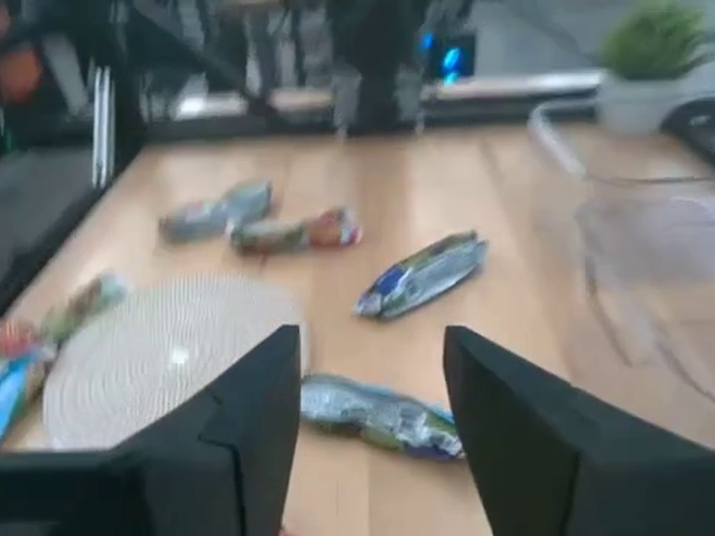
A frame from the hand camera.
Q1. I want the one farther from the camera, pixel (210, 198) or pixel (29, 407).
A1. Pixel (210, 198)

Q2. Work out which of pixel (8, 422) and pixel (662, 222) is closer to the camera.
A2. Pixel (8, 422)

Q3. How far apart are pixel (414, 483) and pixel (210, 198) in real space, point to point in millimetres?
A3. 409 mm

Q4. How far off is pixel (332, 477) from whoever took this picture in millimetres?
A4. 290 mm

